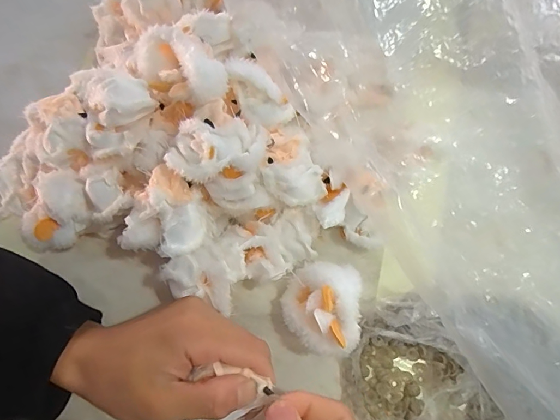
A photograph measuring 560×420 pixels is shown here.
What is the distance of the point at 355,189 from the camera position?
312 mm

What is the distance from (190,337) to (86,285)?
0.13m

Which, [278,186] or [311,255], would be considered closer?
[278,186]

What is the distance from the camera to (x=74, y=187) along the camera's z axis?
0.28 m

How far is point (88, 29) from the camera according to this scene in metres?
0.38

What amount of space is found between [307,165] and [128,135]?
0.421 ft

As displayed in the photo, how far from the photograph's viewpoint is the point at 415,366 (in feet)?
1.02

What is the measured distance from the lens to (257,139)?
0.892ft

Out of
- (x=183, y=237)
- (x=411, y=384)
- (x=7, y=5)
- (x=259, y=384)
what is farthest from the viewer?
(x=7, y=5)

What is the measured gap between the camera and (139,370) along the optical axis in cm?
22.8

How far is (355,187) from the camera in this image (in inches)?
12.30

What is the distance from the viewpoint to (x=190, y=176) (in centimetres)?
25.7

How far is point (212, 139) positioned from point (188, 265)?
84mm

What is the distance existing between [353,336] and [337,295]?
0.03 m

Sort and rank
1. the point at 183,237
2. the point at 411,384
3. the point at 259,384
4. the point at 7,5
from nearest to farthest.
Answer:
1. the point at 259,384
2. the point at 183,237
3. the point at 411,384
4. the point at 7,5

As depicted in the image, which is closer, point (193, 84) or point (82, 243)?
point (193, 84)

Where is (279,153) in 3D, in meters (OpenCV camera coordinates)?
(-0.001, -0.041, 0.293)

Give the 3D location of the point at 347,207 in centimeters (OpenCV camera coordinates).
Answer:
(5.1, -0.2, 31.3)

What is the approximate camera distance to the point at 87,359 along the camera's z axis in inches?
9.46

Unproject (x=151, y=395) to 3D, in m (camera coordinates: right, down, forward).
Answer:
(-0.073, 0.105, 0.224)

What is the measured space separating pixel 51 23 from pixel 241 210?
11.47 inches

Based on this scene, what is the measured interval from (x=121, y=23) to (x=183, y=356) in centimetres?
29.0

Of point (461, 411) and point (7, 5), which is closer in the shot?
point (461, 411)
